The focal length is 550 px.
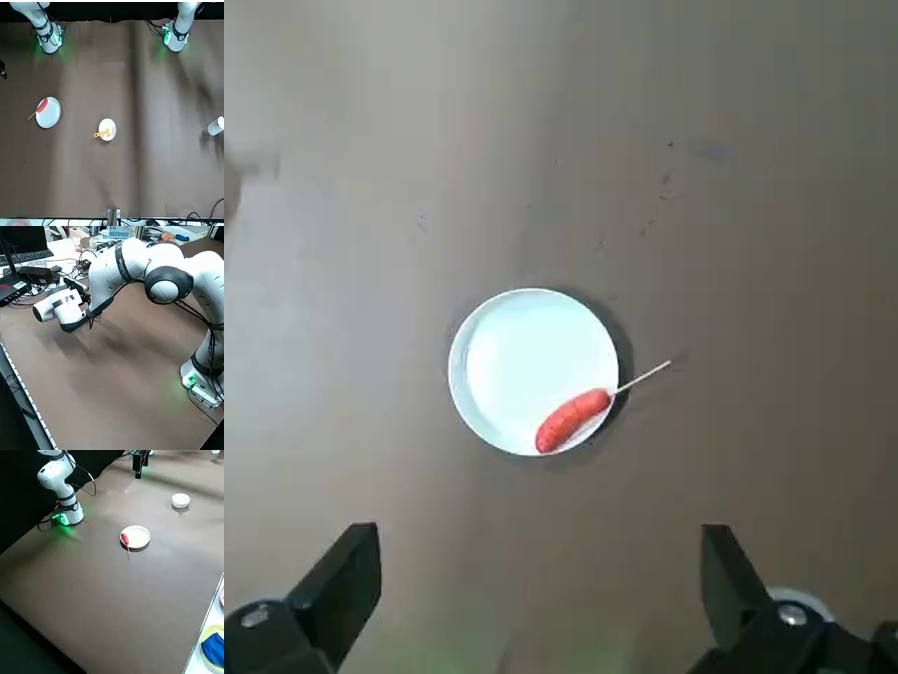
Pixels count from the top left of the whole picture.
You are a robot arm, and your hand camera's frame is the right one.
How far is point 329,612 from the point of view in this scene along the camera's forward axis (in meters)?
0.111

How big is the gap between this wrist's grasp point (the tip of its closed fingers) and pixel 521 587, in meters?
0.536

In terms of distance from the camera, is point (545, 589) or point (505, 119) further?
point (545, 589)

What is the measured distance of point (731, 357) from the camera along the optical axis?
22.96 inches

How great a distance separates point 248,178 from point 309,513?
38.3 cm

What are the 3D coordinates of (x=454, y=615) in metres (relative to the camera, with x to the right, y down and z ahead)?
(-0.126, 0.331, 0.644)

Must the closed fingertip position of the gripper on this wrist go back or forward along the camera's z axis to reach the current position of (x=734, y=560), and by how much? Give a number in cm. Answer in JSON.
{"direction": "back", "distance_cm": 4.1}

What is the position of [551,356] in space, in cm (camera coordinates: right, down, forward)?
(-1.0, 2.1, 59.1)

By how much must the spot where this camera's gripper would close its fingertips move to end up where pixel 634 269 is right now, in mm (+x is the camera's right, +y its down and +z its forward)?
(83, -128, 423)

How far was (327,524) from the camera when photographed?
0.639m

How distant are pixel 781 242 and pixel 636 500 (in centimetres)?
32.3

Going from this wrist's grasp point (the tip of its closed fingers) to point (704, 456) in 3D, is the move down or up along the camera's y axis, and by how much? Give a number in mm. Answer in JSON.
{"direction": "down", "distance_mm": 78}

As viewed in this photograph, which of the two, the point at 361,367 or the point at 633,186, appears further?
the point at 361,367

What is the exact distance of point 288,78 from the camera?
1.895 ft

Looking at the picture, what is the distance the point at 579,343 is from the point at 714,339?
147 mm

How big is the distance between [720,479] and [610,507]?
12.7cm

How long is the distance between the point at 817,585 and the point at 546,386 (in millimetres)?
383

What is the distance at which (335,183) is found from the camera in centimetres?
58.9

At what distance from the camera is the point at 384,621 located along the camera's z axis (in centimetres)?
65.1

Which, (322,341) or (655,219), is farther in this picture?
(322,341)

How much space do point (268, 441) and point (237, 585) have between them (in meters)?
0.186

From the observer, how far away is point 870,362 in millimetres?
573

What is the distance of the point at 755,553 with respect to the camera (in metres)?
0.608

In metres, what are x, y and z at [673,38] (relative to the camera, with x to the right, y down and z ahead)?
(0.115, -0.303, 0.547)

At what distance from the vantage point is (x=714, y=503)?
23.80 inches
